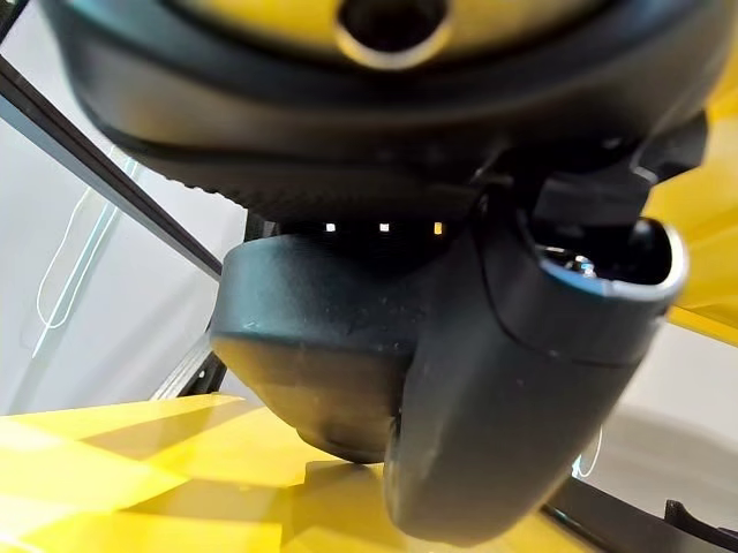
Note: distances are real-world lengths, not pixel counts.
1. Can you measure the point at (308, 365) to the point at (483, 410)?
Best guess: 0.041 meters.
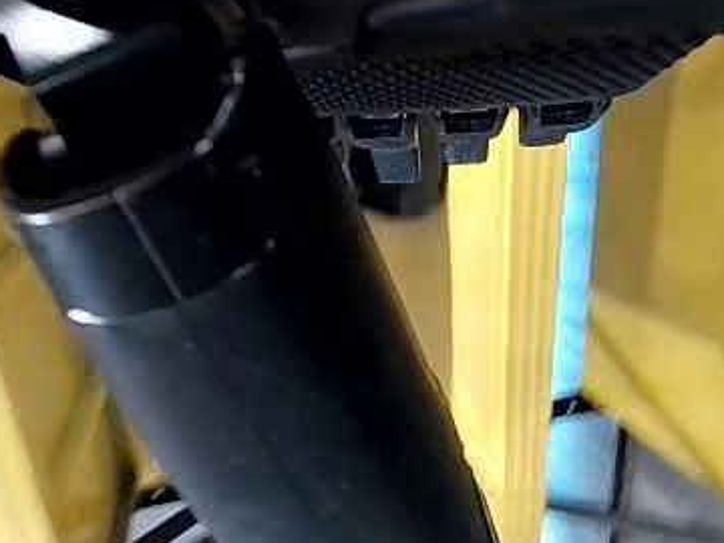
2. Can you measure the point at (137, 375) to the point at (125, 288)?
Best guess: 0.010 meters.
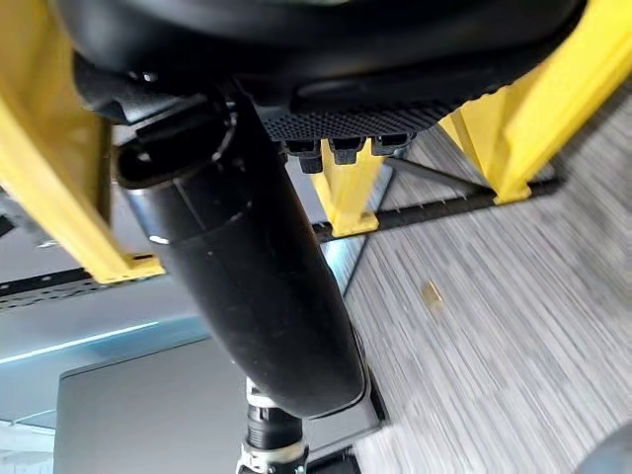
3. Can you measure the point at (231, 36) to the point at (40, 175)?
Best guess: 0.382 meters.
